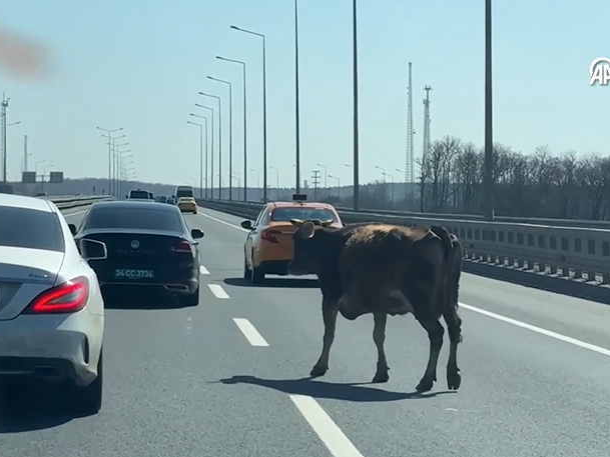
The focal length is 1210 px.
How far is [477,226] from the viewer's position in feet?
93.9

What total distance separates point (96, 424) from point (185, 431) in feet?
2.11

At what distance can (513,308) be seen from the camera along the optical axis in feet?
57.3

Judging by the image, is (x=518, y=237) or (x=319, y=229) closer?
(x=319, y=229)

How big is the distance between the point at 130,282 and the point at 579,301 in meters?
7.07

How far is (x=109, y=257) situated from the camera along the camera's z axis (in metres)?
16.3

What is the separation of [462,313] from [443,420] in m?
8.34

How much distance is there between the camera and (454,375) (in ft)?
32.0

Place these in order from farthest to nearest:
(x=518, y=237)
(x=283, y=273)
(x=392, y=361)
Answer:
(x=518, y=237) > (x=283, y=273) > (x=392, y=361)

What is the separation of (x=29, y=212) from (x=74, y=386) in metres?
1.38

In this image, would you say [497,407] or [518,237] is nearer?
[497,407]

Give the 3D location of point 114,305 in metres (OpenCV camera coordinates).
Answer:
(-2.63, 1.06, 16.61)

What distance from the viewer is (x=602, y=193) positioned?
63.7 meters

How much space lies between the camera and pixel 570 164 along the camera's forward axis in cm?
7268

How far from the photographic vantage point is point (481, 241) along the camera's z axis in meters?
28.2

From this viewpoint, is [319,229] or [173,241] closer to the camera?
[319,229]

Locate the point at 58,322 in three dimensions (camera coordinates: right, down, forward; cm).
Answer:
(-158, 60, 772)

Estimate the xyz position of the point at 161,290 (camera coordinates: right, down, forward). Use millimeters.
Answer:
(-2026, 878, 17044)

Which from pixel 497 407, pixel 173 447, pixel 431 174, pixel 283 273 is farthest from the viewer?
pixel 431 174

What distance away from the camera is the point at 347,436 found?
7.75 meters

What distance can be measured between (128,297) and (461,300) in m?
5.11

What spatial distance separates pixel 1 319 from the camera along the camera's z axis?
298 inches

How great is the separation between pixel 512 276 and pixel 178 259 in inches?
398
